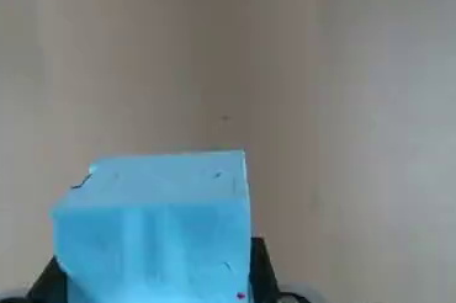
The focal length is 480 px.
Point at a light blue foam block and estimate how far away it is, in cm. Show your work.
Location: (154, 232)
Edges: (61, 266), (248, 266)
Size in the image = 248 - 61 = 187 px
Real size ~ 5.1 cm
Distance from the camera = focal length * real size / size in the image = 480 * 5.1 / 187 = 13.1 cm
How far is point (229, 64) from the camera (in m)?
0.37
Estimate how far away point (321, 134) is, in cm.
37.9
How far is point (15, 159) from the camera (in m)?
0.39
